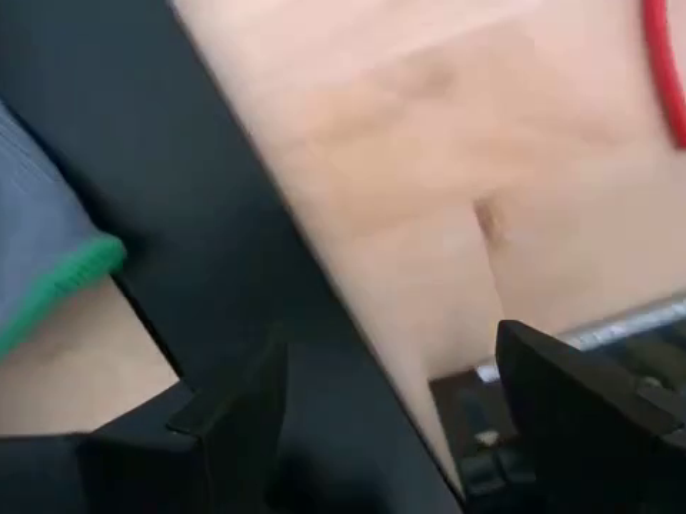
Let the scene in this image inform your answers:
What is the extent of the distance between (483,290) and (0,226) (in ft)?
0.444

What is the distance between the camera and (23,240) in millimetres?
122

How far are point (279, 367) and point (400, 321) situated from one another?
0.058 meters

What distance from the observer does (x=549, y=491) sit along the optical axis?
8.1 centimetres

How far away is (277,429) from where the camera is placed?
0.313 ft

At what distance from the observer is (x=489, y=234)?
0.453 ft

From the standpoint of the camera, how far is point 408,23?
127 mm

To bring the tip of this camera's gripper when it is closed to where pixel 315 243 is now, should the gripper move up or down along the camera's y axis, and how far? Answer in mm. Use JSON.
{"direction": "up", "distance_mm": 24}

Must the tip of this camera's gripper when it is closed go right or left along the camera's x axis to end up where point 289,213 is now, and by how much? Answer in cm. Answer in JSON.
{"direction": "left", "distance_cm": 2.8}

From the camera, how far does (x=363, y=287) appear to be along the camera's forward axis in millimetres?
141

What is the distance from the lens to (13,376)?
14.5cm

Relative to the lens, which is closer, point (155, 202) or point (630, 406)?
point (630, 406)

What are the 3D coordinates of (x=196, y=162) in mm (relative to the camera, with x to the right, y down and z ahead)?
(-40, -26, 128)

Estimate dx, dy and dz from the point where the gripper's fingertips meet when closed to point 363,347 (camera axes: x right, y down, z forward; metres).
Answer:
(-0.007, 0.007, 0.032)

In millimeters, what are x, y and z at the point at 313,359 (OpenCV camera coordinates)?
(-9, 31, 140)

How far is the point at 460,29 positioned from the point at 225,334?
0.111 m

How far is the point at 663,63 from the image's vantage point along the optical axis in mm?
127

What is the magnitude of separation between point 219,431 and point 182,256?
80 mm

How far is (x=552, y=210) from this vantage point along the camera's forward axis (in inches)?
5.39

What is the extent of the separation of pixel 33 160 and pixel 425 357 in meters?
0.124

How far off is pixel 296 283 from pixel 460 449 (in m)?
0.063

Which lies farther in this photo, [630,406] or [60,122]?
[60,122]

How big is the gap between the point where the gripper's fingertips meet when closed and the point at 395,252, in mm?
37

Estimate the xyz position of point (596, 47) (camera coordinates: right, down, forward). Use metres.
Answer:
(0.072, -0.059, 0.129)
